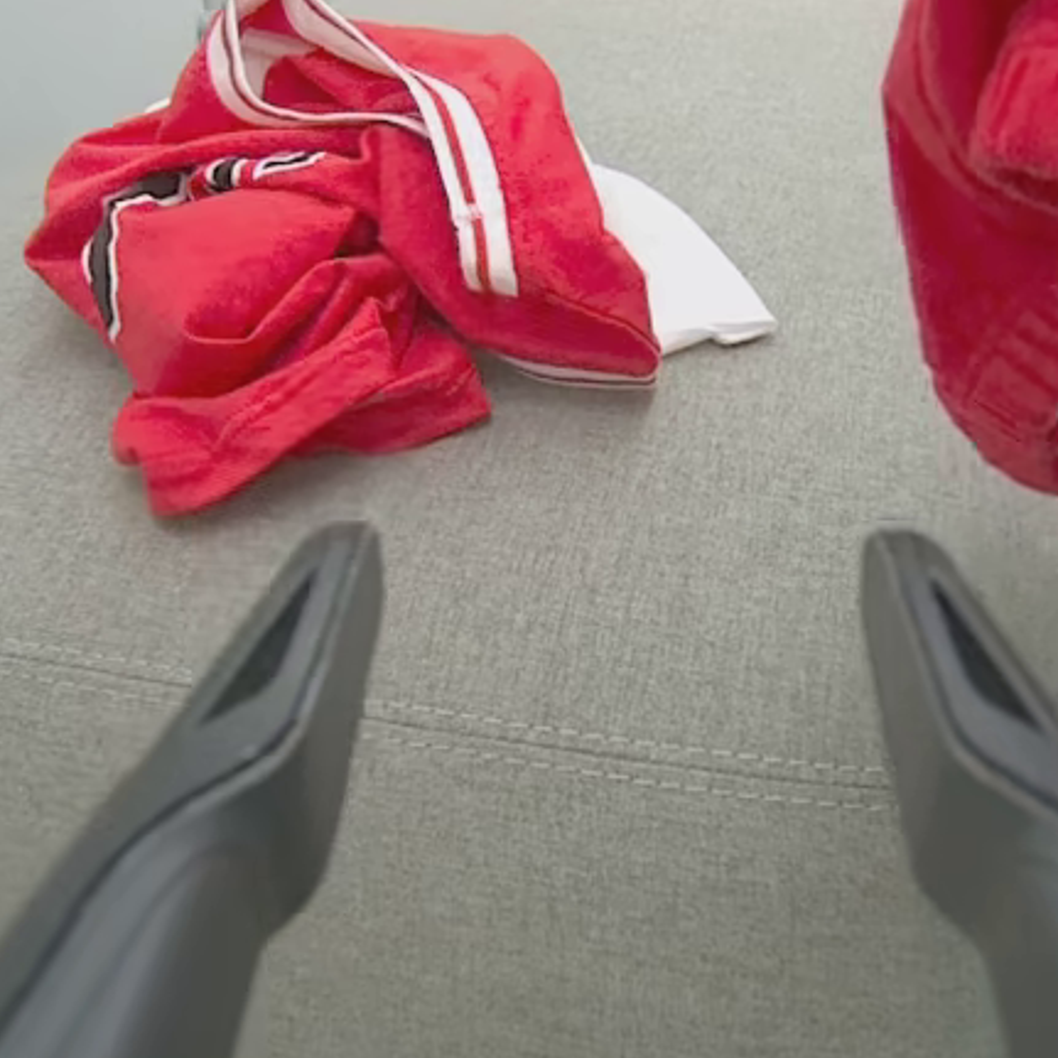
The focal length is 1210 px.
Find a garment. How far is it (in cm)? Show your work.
Pixel: (327, 224)
Endpoints: (53, 288), (575, 143)
Span in pixels = √((575 - 53)² + (288 - 143)²) = 542 px
True span ≈ 16.8 cm
Distance from the camera = focal length × true span / span in pixels = 1210 × 16.8 / 542 = 37.5 cm
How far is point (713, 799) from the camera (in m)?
0.289
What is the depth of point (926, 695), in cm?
8.6
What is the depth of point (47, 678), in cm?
32.1
